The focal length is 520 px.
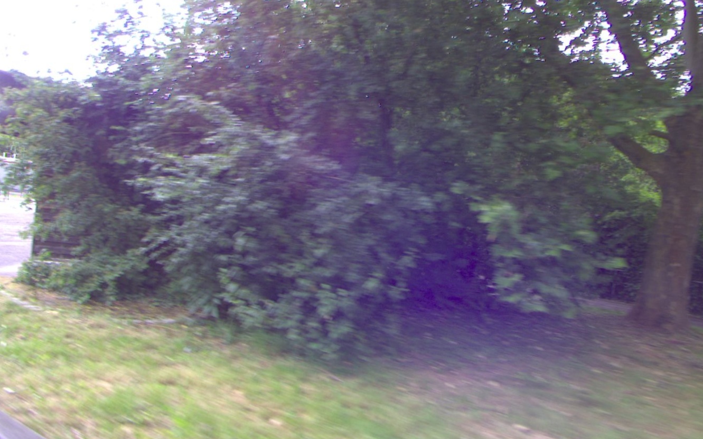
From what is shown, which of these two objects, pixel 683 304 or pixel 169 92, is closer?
pixel 169 92

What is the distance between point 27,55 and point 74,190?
66.3 inches

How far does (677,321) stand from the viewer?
925 centimetres

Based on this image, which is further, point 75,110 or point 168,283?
point 168,283

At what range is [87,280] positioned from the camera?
22.7ft

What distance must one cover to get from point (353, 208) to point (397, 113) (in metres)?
2.75

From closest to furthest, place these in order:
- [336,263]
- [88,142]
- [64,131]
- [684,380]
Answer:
[336,263]
[684,380]
[64,131]
[88,142]

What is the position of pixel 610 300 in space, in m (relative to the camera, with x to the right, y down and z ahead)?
(8.77, 2.64, 17.40)

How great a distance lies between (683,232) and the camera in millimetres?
9390

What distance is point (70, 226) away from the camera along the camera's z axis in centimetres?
691

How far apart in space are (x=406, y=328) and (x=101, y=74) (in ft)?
17.6

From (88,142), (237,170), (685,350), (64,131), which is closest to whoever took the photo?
(237,170)

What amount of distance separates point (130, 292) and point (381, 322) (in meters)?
3.42

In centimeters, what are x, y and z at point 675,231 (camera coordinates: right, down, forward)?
(594, 22, 945)

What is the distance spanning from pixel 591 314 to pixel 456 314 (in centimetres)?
410

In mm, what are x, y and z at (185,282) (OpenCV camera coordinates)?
(-2033, 738, 6400)

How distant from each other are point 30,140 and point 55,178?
188 cm

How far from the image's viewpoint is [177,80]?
6845mm

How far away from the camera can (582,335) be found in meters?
7.97

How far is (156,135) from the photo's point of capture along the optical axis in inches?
263

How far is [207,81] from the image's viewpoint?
7271 mm

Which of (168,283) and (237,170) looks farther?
(168,283)

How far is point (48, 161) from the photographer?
7811mm
